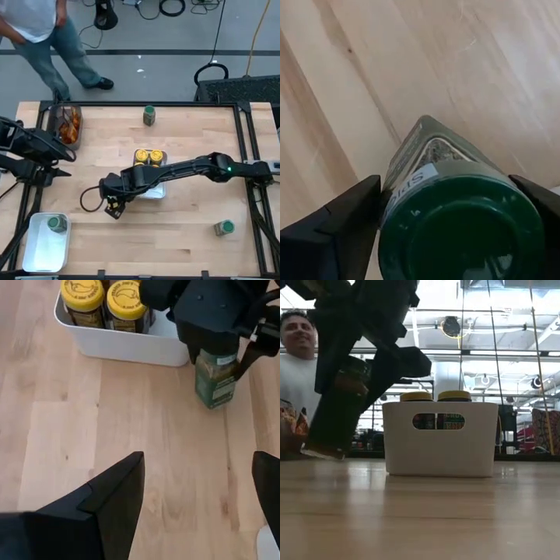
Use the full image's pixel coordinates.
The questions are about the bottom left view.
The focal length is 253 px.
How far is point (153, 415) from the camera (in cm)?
37.5
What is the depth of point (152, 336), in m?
0.320
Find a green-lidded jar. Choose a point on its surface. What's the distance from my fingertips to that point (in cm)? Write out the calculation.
Where the fingertips would meet: at (198, 467), depth ≈ 11.0 cm
Green-lidded jar: at (215, 381), depth ≈ 30.4 cm
Forward = object depth - fingertip depth = 30.4 - 11.0 = 19.4 cm
Right of the fingertips ≈ 3.9 cm
Down from the fingertips ≈ -6.9 cm
Total distance = sqrt(forward^2 + right^2 + down^2) = sqrt(19.4^2 + 3.9^2 + (-6.9)^2) = 21.0 cm
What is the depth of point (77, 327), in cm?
31.4
